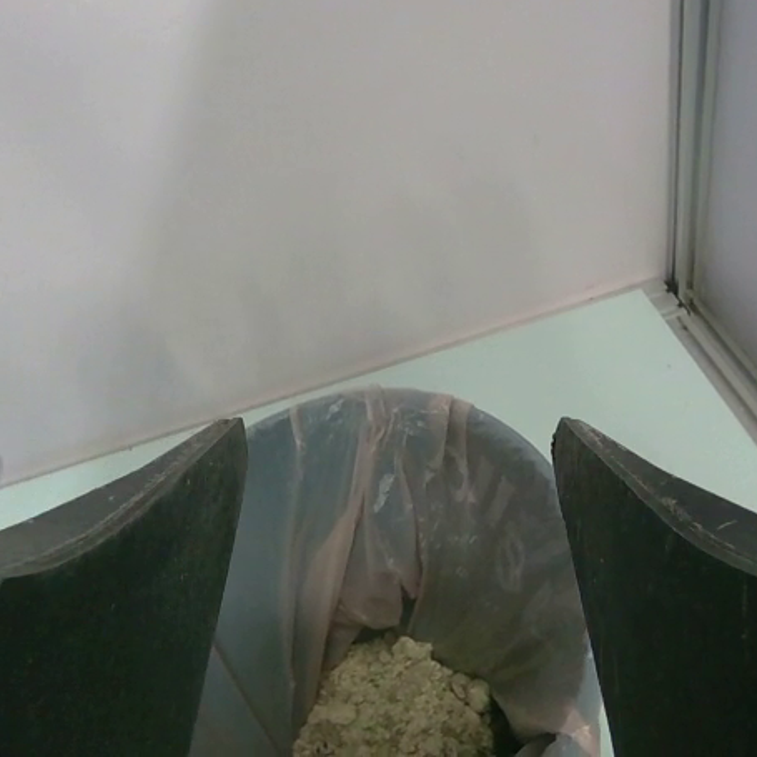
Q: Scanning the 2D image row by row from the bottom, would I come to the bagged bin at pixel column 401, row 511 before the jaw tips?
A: yes
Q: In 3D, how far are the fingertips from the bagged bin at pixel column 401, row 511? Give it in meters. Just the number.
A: 0.231
